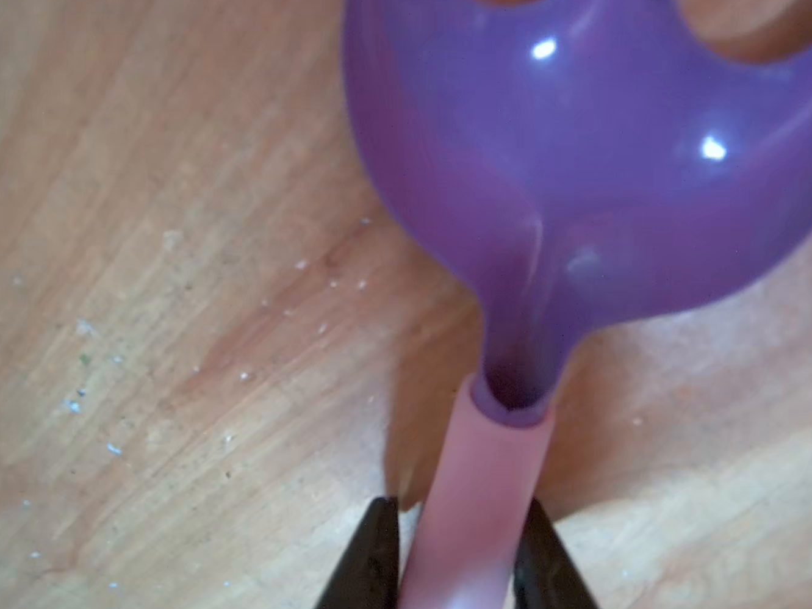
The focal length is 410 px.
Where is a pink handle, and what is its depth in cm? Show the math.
Location: (454, 587)
Edges: (420, 517), (518, 544)
Size in pixels = sqrt((518 - 420)^2 + (544 - 517)^2) = 102 px
Actual size: about 1.9 cm
Distance from the camera = focal length * actual size / size in pixels = 410 * 1.9 / 102 = 7.6 cm
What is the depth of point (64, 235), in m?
0.086
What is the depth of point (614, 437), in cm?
8.4
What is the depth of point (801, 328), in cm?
7.0
